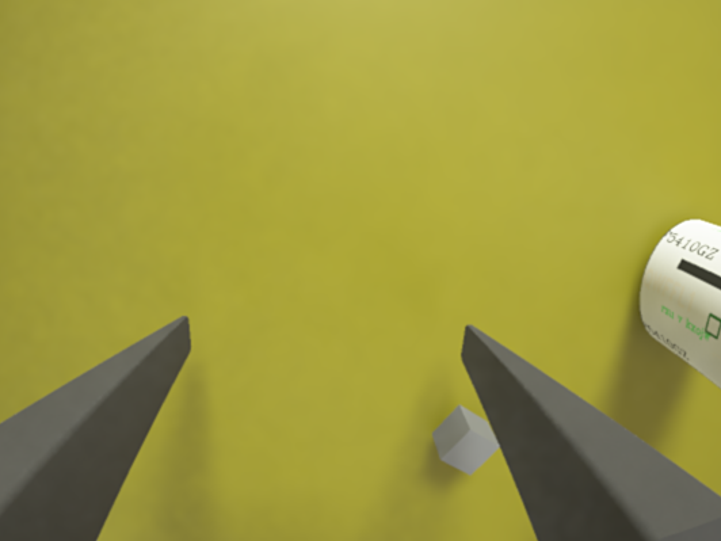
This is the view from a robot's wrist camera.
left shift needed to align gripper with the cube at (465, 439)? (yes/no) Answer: no
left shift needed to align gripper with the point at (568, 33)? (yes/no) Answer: no
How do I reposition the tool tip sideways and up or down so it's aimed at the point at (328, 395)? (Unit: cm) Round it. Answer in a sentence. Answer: Jog 0 cm to the right and 4 cm down.
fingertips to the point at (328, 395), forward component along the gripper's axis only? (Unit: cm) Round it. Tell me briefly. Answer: 2 cm more.
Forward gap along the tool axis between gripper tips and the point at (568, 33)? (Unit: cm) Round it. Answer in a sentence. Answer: I'd say 2 cm.
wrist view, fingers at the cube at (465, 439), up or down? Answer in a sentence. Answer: It has to go down to point at the cube at (465, 439).
